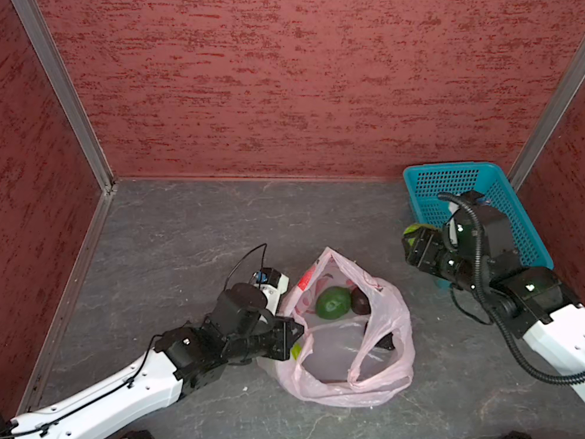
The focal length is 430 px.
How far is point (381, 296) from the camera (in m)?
0.791
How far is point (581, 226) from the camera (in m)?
1.000
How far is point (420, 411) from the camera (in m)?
0.841
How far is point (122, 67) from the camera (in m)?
0.999
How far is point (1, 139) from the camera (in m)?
0.826
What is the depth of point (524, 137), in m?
1.166
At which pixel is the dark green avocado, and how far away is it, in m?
(333, 302), 0.927 m
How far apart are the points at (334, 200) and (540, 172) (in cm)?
57.2
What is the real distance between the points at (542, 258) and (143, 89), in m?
1.016
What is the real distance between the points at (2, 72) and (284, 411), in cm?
86.0
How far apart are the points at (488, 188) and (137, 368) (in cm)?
98.9
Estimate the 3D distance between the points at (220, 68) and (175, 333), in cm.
64.8
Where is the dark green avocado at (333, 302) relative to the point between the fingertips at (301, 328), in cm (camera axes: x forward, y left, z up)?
14.3, -7.1, 2.0
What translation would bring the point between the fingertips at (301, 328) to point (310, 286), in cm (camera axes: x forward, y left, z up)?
-1.9, -1.4, 8.1
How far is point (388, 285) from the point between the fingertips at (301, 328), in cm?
18.1
